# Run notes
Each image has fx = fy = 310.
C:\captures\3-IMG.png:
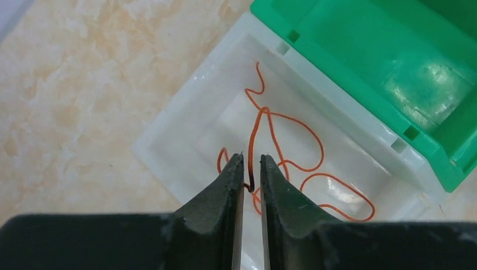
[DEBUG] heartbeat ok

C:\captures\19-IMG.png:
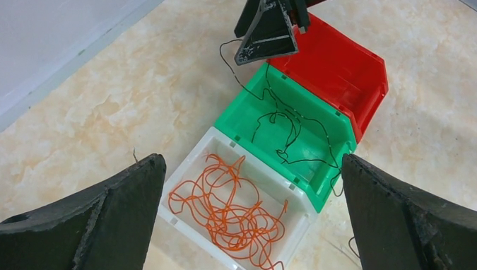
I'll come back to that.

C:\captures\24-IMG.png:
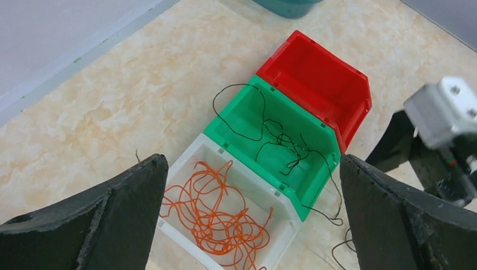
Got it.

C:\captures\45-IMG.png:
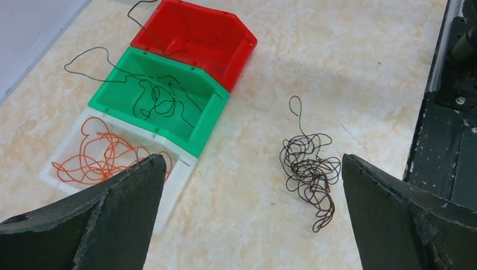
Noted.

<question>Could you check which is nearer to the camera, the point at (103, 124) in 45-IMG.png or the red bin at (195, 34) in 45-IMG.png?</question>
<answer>the point at (103, 124) in 45-IMG.png</answer>
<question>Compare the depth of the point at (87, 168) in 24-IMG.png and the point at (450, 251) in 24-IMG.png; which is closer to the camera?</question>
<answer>the point at (450, 251) in 24-IMG.png</answer>
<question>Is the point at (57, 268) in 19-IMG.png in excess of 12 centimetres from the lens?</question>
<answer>no</answer>
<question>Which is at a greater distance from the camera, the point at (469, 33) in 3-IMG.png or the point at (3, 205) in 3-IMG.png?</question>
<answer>the point at (3, 205) in 3-IMG.png</answer>
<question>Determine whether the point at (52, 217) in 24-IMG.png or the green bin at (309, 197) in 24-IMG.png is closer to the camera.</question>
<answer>the point at (52, 217) in 24-IMG.png</answer>
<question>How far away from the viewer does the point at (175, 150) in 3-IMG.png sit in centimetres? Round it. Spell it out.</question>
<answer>twenty-two centimetres</answer>
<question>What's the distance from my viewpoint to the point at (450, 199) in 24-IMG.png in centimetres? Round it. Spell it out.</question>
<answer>twenty-three centimetres</answer>
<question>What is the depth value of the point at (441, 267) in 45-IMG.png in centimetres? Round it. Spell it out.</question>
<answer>seven centimetres</answer>
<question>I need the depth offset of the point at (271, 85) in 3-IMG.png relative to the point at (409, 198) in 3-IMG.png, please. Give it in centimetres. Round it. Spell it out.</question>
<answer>six centimetres</answer>
